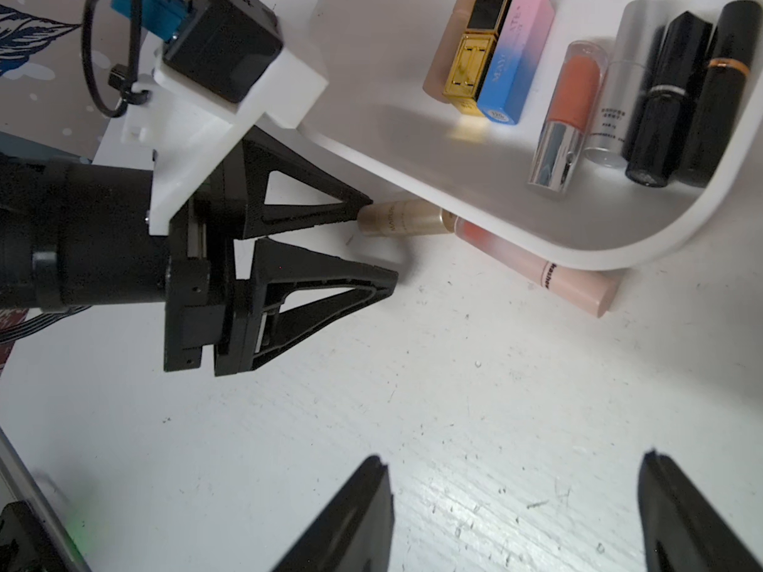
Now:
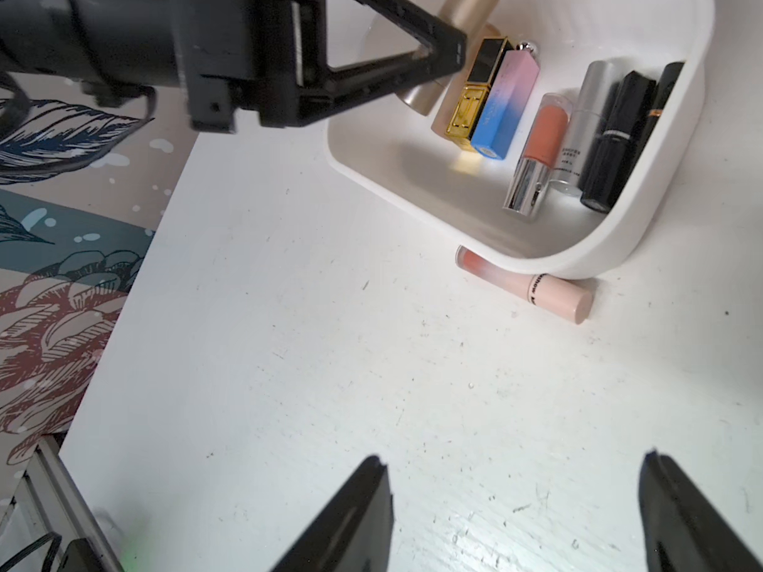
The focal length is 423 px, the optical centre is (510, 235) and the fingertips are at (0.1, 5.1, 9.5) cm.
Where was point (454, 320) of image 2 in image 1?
[458, 288]
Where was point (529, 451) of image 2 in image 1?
[548, 442]
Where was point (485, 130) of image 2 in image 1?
[495, 88]
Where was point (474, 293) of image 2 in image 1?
[482, 260]
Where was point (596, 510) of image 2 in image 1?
[626, 513]
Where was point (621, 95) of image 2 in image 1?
[670, 42]
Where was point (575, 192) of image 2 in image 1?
[618, 162]
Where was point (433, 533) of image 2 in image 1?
[432, 524]
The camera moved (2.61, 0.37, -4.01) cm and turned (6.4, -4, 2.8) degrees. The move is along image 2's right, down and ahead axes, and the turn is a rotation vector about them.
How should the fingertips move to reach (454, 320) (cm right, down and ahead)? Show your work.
In image 1: (458, 288)
Lens distortion: small
Corrected for the turn = (458, 288) rotated by (-6.4, 4, -2.8) degrees = (491, 338)
Shift in x = 491 - 454 = 37 px
Pixels from centre = 491 - 510 = -19 px
Depth = (focal length * move right - pixels from centre * move ahead) / shift = (423 * 2.61 - (-19) * (-4.01)) / 37 = (1104.03 - 76.19) / 37 = 1027.84 / 37 = 27.8 cm
Right of the camera: about -3.6 cm
Down from the camera: about 5.1 cm
From the fingertips = (right, down, depth) - fingertips = (-3.6, 5.1, 27.8) - (0.1, 5.1, 9.5) = (-3.7, 0.0, 18.3) cm
Is that point where the fingertips would close? no
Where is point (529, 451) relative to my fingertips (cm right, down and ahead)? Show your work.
In image 1: (548, 442)
Lens distortion: small
Corrected for the turn = (548, 442) rotated by (-6.4, 4, -2.8) degrees = (594, 504)
Shift in x = 594 - 529 = 65 px
Pixels from centre = 594 - 510 = 84 px
Depth = (focal length * move right - pixels from centre * move ahead) / shift = (423 * 2.61 - 84 * (-4.01)) / 65 = (1104.03 - (-336.84)) / 65 = 1440.87 / 65 = 22.2 cm
Right of the camera: about 1.0 cm
Down from the camera: about 10.6 cm
From the fingertips = (right, down, depth) - fingertips = (1.0, 10.6, 22.2) - (0.1, 5.1, 9.5) = (0.9, 5.5, 12.7) cm
Is that point where the fingertips would close? no
